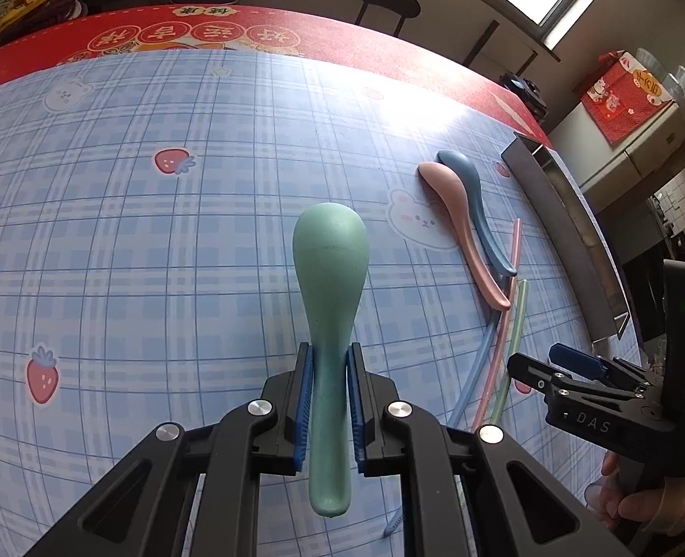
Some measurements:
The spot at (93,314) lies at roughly 11.6 cm from the camera.
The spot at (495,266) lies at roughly 22.7 cm from the camera.
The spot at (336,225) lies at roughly 12.4 cm from the camera.
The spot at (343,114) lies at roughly 24.7 cm from the camera.
